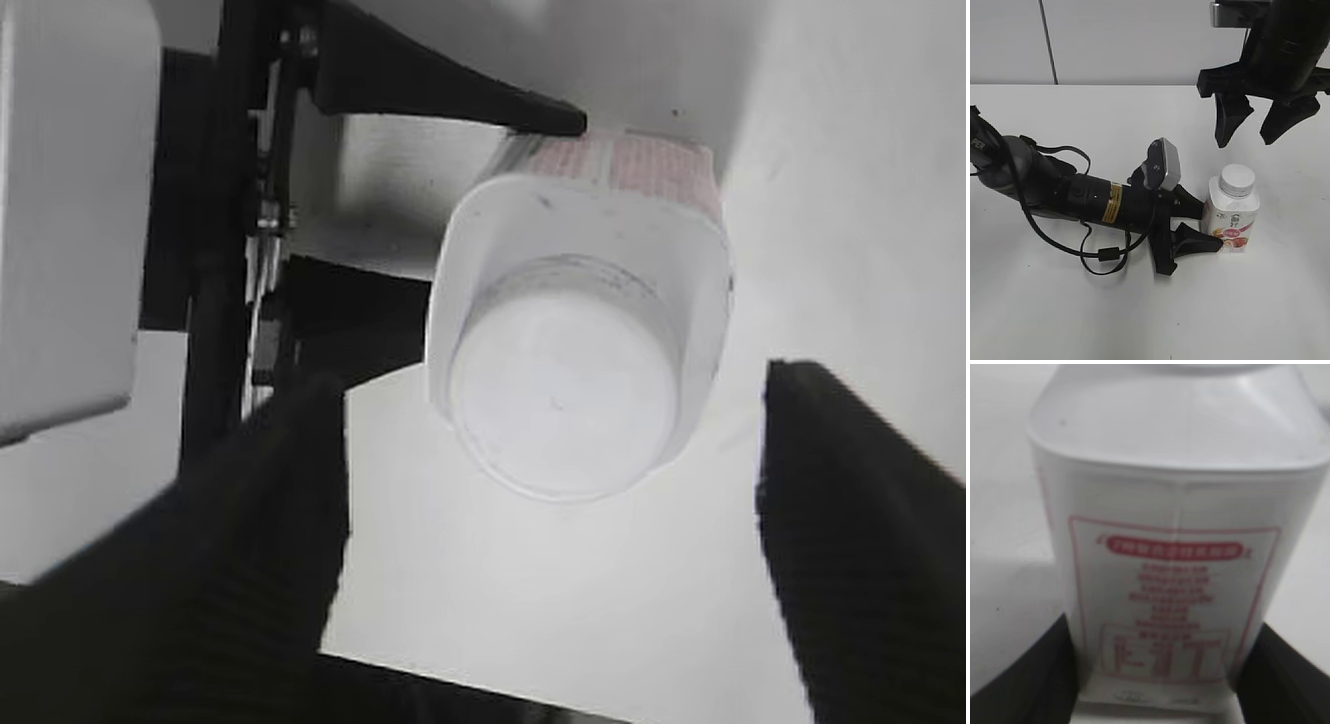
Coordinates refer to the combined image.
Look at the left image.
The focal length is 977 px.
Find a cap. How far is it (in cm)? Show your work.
Pixel: (565, 373)
Opposite edges: (564, 256), (564, 499)
Size in the image = 499 - 256 = 243 px
True size ≈ 4.1 cm
Distance = focal length · true size / size in the image = 977 · 4.1 / 243 = 16.5 cm
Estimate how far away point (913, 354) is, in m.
0.281
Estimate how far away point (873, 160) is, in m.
0.267
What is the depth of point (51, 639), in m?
0.067
